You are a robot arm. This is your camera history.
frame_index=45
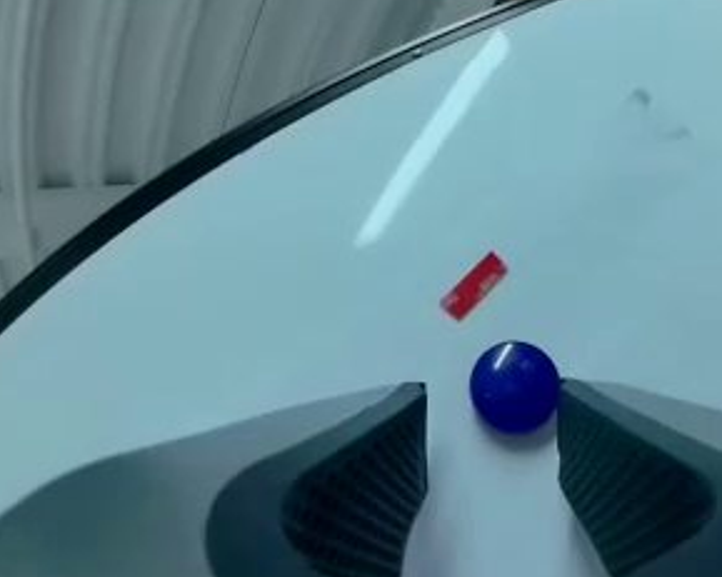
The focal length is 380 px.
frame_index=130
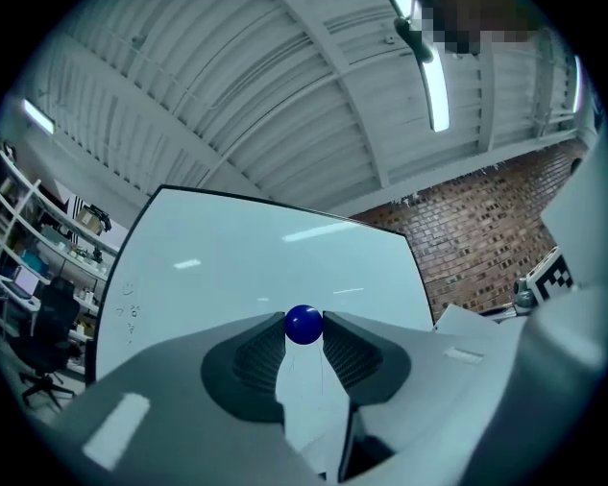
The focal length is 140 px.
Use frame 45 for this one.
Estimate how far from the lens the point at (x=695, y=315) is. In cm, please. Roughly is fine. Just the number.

10

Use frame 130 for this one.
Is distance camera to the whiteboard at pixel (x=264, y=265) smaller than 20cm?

nope

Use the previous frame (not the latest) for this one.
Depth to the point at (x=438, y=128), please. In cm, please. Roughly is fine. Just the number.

16

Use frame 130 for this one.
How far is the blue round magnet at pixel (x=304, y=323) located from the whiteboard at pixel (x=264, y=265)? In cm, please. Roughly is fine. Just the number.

29

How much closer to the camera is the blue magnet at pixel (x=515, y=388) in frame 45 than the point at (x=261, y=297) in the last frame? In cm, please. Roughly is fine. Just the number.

22

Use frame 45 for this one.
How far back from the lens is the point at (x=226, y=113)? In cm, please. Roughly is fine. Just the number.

140

